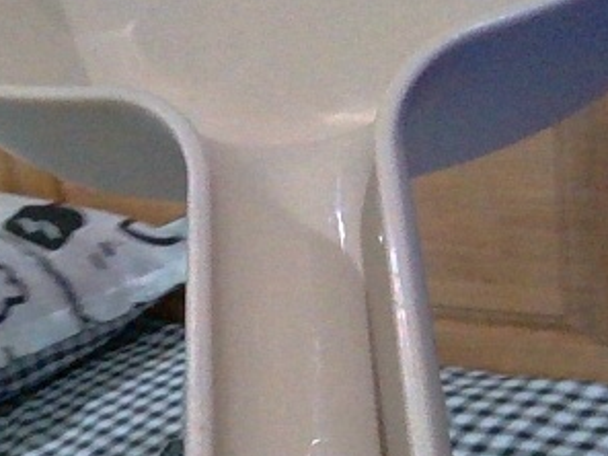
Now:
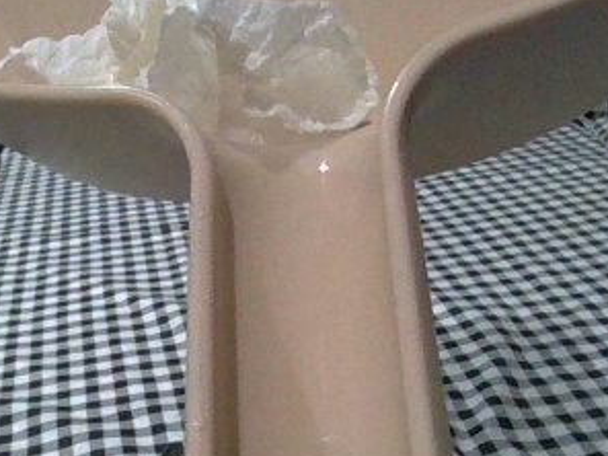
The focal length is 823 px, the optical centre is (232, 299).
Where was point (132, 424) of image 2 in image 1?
out of view
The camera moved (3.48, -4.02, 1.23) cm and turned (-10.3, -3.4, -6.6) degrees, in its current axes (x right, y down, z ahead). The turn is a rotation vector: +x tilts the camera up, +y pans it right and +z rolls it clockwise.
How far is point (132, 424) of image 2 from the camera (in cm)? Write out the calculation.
Match in image 1: out of view, so can't triangulate
Depth ≈ 56.8 cm
